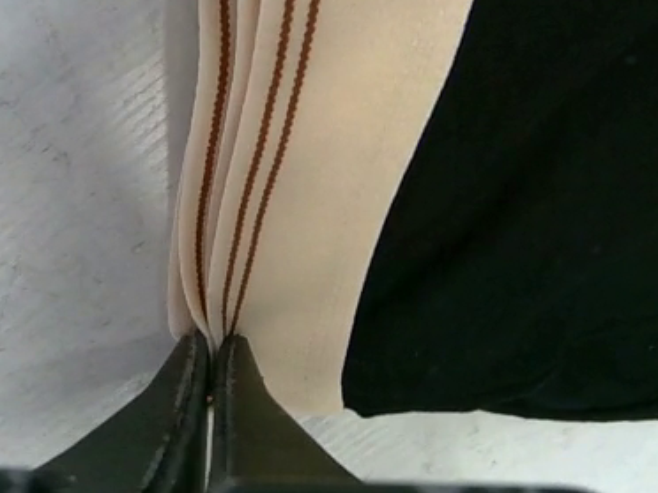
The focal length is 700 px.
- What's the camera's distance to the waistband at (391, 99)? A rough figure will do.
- 131mm.
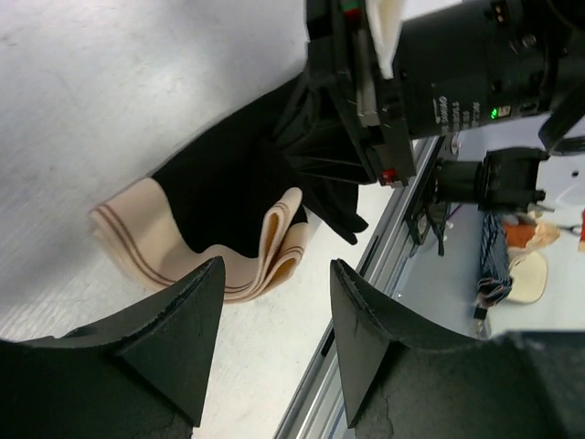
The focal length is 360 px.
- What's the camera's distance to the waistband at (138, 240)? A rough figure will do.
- 184mm.
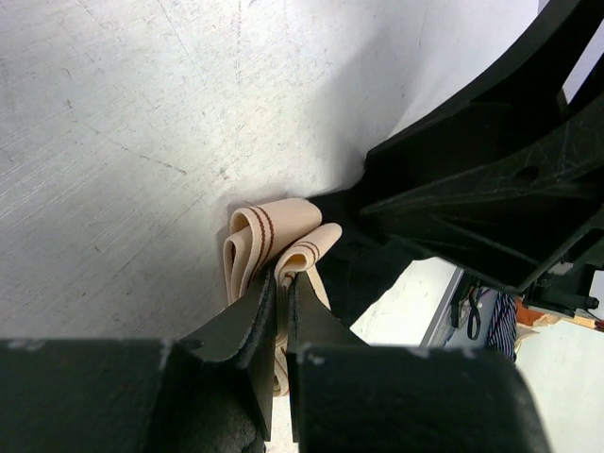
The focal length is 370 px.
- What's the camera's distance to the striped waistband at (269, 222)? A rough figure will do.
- 134mm.
